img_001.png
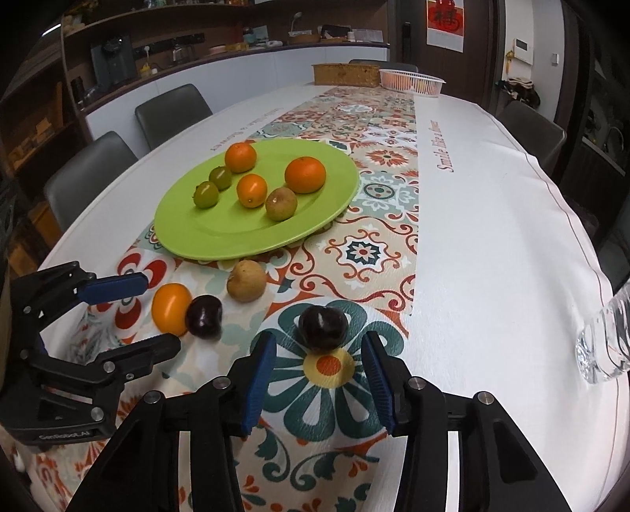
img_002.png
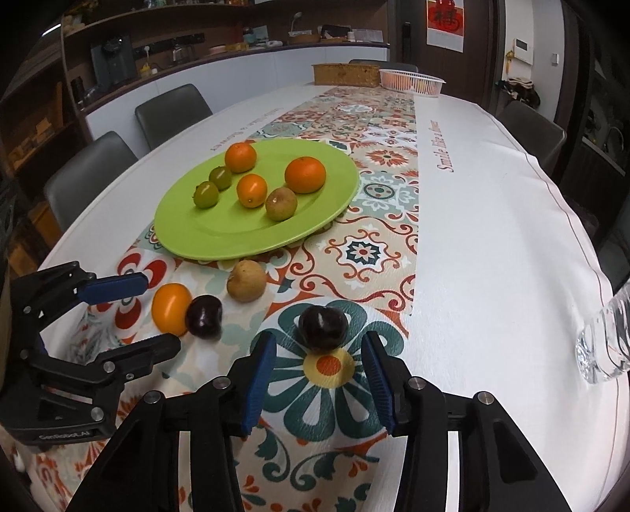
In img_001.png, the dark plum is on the left.
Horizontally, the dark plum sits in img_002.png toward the left.
